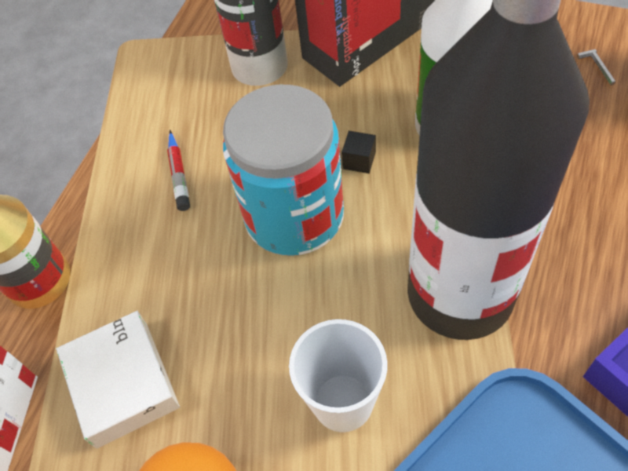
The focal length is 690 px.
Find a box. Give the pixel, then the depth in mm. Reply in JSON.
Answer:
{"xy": [116, 380], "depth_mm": 526}

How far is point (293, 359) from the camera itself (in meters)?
0.47

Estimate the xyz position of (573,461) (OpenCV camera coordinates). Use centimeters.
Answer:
(18.4, 16.0, 49.3)

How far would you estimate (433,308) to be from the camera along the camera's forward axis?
1.720ft

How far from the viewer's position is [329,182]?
0.54 metres

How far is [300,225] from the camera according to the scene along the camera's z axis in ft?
1.83

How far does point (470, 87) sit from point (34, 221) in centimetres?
36.9

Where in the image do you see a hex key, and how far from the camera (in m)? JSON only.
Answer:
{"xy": [598, 63], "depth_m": 0.688}

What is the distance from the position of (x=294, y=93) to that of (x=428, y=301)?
0.620 ft

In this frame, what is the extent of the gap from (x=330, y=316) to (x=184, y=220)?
0.544 ft

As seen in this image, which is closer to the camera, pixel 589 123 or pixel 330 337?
pixel 330 337

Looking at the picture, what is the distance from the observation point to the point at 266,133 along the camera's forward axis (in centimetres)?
51.3

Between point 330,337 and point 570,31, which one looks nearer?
point 330,337

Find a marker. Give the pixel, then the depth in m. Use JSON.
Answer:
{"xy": [177, 175], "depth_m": 0.643}

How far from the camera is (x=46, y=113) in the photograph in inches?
66.84

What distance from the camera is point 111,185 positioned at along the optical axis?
0.66 metres

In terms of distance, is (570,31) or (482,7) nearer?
(482,7)

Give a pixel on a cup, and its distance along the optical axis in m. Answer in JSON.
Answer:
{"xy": [339, 372], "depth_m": 0.534}

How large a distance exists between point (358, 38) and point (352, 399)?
0.35 meters

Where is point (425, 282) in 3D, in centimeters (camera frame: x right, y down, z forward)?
(8.1, 3.4, 50.3)

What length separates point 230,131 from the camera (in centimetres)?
51.7
